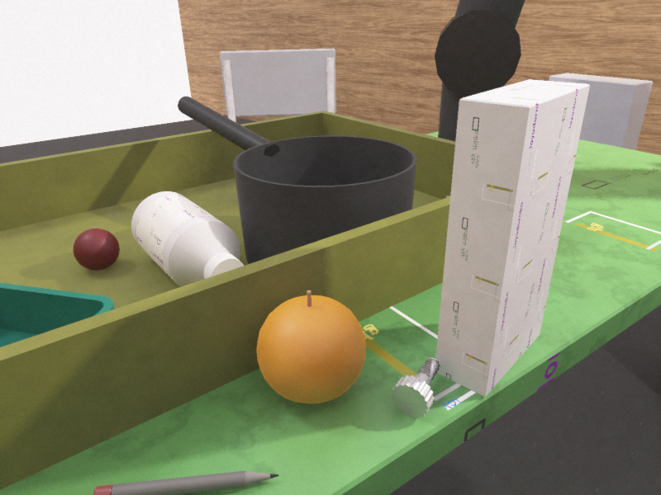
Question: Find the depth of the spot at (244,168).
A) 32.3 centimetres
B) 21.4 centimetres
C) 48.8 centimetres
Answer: C

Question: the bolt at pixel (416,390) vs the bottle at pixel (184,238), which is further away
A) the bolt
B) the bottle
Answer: B

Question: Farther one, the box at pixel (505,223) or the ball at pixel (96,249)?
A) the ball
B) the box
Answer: A

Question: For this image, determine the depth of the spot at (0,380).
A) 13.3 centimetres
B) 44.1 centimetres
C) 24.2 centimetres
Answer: C

